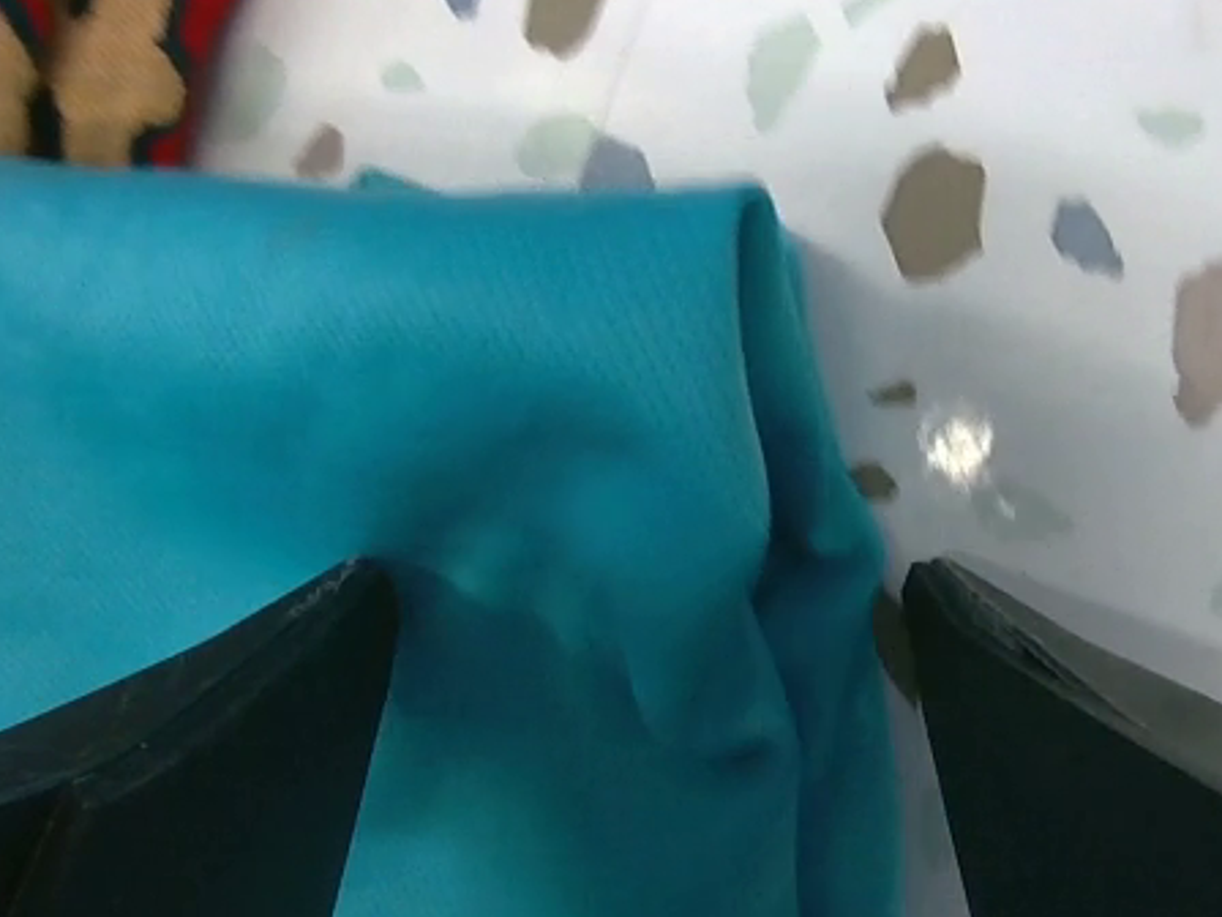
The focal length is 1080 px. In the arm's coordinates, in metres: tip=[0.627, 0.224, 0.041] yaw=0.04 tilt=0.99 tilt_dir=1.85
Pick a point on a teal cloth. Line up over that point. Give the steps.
Teal cloth: at (102, 410)
Spot straight below the gripper: (644, 585)
Gap right in the image: about -0.067 m
Gap up in the image: about 0.023 m
Image right, in the arm's axes = (cos(yaw), sin(yaw)) = (cos(0.04), sin(0.04)) = (0.999, 0.040)
Image up, in the arm's axes = (-sin(yaw), cos(yaw)) = (-0.040, 0.999)
Move = gap right * image right + gap up * image up = -0.067 * (0.999, 0.040) + 0.023 * (-0.040, 0.999) = (-0.068, 0.020) m
Goal = tip + move = (0.627, 0.224) + (-0.068, 0.020) = (0.559, 0.244) m
Length of the move = sqrt((-0.068)^2 + 0.020^2) = 0.071 m
Lined up before the move (within 0.02 m)? 0.071 >= 0.02, so no
